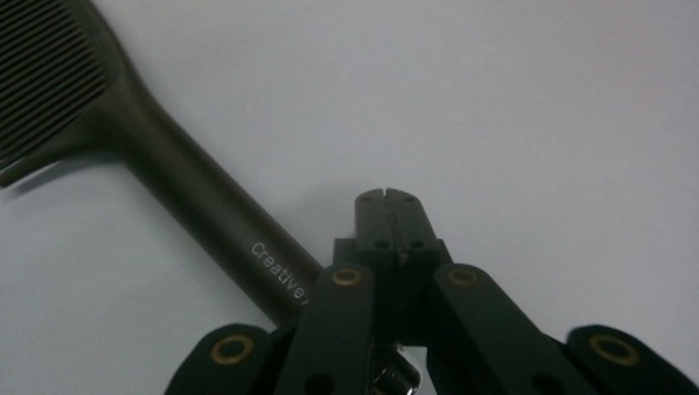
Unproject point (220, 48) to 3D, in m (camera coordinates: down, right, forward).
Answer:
(-0.056, -0.049, 0.133)

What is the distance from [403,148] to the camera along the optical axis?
0.442ft

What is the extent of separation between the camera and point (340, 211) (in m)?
0.12

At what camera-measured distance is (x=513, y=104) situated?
0.507 feet

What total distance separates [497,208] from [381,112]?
5.7 cm

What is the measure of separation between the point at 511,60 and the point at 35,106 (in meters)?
0.18

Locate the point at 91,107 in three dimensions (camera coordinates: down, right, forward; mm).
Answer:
(-26, -75, 102)

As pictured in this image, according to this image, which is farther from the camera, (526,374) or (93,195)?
(93,195)

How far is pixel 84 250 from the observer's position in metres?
0.10

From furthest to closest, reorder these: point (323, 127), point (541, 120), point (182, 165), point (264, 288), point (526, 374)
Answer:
point (541, 120) → point (323, 127) → point (182, 165) → point (264, 288) → point (526, 374)

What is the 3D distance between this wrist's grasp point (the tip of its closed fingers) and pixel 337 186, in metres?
0.02

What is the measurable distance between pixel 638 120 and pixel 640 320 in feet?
0.31

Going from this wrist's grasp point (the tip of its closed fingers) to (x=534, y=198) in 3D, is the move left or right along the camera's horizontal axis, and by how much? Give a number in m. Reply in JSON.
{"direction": "right", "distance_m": 0.063}

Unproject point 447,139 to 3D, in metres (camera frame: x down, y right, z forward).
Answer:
(-0.023, 0.038, 0.141)

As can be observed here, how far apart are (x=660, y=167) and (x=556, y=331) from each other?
9.9 cm

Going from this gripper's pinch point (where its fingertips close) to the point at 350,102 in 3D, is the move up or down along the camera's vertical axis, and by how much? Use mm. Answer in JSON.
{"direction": "up", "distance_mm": 44}

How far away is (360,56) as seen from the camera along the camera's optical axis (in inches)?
5.75

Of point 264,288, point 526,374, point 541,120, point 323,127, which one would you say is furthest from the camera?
point 541,120

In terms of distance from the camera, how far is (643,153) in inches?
6.33

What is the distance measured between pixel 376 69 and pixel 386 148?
3.6 cm

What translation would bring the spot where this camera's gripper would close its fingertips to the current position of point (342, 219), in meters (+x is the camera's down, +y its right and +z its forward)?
(0.000, -0.012, 0.007)

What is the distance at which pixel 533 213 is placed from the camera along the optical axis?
5.39 inches

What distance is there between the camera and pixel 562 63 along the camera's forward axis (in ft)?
0.56

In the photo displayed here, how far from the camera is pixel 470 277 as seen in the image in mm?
73

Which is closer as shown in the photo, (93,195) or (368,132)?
(93,195)

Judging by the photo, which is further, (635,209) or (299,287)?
(635,209)

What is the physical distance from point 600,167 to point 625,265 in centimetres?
4.2
